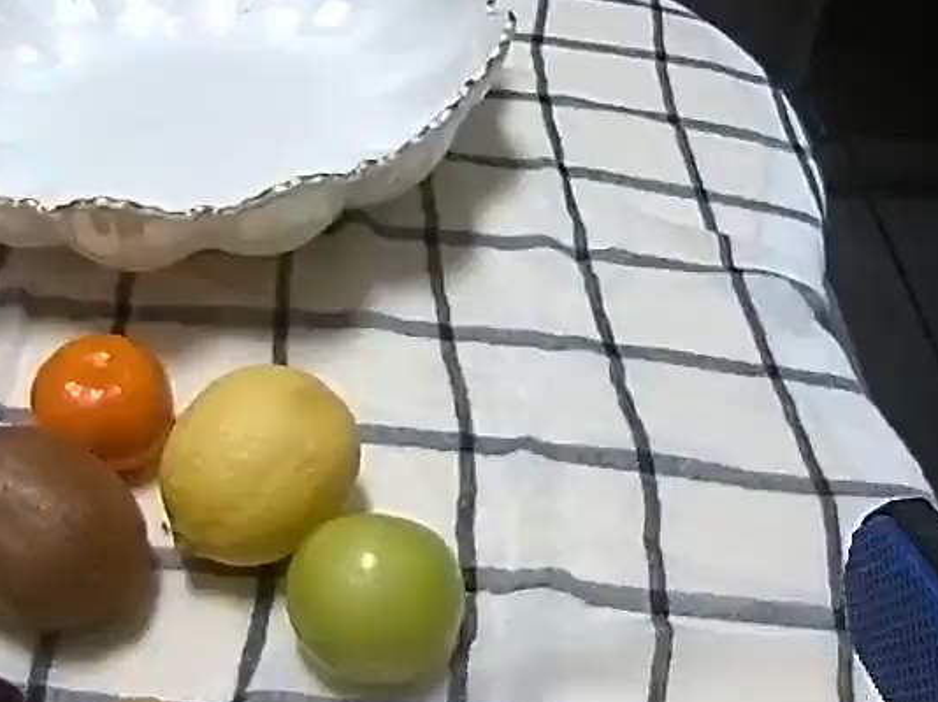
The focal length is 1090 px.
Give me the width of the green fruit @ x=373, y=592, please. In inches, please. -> 1.8 in
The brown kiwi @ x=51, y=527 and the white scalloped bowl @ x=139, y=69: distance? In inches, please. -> 11.3 in
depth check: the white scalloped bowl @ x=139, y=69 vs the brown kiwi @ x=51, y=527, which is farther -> the white scalloped bowl
